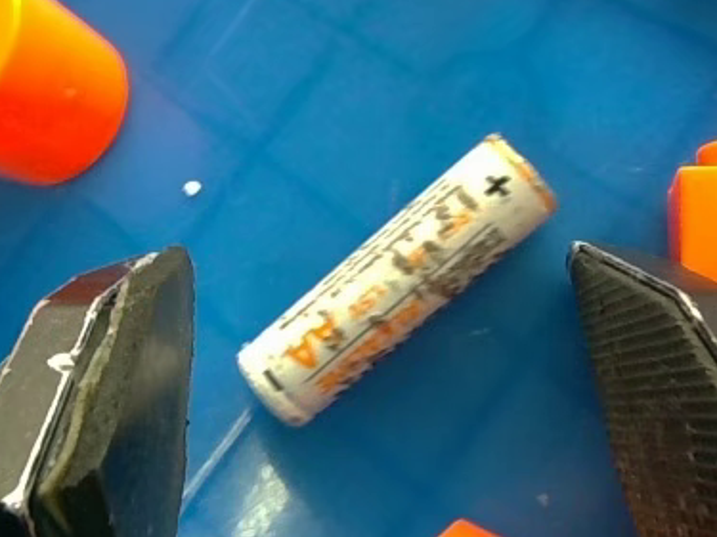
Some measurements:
The estimated length of the battery is 5 cm.
From the viewpoint of this photo, the battery is 10 cm away.
